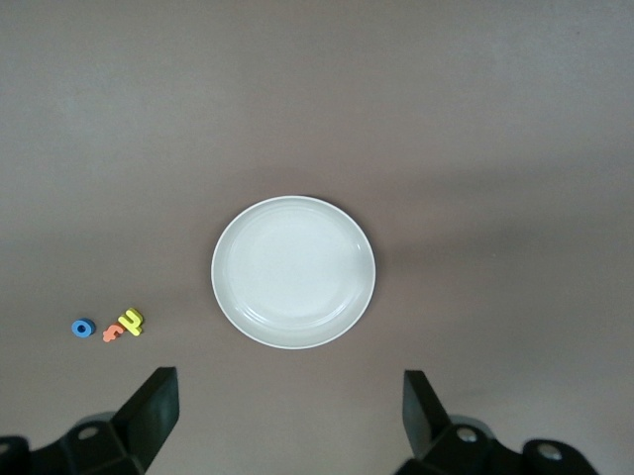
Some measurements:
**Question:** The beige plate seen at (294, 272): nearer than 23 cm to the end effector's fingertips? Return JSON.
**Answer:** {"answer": false}

